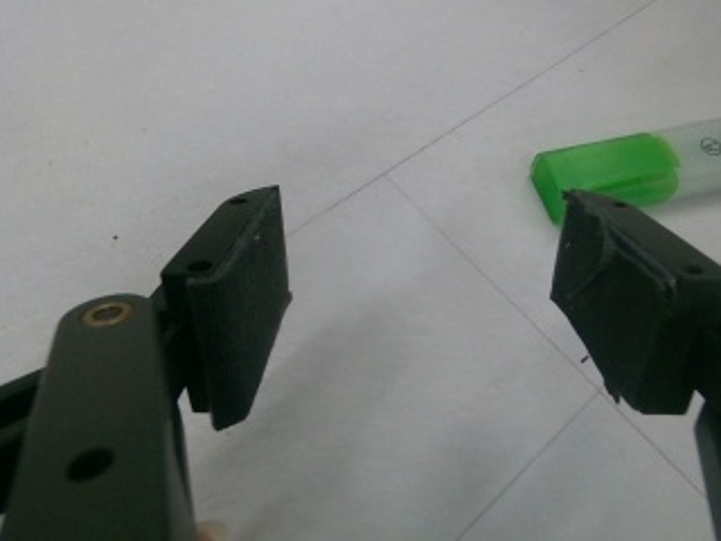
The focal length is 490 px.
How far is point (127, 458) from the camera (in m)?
0.052
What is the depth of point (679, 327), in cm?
7.7
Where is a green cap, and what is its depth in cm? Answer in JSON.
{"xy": [620, 167], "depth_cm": 15.0}
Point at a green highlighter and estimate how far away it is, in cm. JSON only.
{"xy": [650, 167], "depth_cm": 15.0}
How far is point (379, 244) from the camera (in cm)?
15.1
